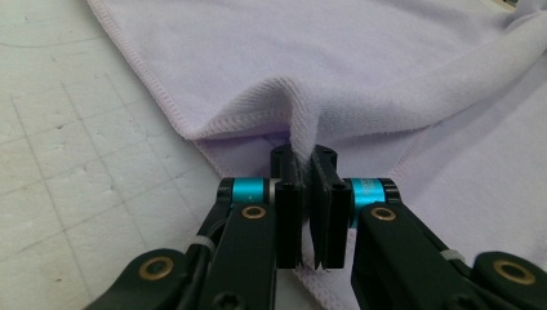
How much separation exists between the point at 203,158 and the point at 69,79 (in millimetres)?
87

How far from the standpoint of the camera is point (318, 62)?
181 millimetres

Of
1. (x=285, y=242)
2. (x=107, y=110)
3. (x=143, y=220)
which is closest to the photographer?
(x=285, y=242)

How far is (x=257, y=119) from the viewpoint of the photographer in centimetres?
10.5

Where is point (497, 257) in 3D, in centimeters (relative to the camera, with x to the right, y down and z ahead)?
(4.5, 2.1, 5.6)

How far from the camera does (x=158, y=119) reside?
0.432 ft

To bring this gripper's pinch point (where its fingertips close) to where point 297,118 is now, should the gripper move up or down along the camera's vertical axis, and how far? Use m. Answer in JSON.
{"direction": "up", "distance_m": 0.020}

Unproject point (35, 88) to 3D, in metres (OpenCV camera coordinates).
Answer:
(-0.112, -0.031, 0.130)

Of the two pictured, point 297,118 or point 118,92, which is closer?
point 297,118

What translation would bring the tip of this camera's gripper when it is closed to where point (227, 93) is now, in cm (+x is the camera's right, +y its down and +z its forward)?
(-3.3, -3.9, 3.2)

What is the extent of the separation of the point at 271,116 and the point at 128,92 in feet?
0.269

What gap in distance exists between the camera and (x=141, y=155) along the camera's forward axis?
0.121 m

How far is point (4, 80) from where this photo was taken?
12.9cm

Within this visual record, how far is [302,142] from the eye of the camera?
0.099 meters

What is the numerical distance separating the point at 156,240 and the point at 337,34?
182mm

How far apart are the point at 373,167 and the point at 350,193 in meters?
0.066

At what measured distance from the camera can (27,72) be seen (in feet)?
0.441

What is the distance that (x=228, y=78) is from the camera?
6.16 inches

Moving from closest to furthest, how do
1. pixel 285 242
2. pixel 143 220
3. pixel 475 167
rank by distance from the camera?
pixel 285 242, pixel 143 220, pixel 475 167

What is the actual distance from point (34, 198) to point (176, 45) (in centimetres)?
10.5

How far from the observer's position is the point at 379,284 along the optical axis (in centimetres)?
6.7

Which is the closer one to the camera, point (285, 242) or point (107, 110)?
point (285, 242)

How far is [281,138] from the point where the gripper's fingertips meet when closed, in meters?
0.019

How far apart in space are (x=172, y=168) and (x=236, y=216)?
0.208ft

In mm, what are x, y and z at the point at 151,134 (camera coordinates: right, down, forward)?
(-56, -9, 128)

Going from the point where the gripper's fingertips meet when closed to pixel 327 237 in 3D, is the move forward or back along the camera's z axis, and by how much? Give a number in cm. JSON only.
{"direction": "back", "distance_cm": 3.5}

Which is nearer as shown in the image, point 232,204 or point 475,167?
point 232,204
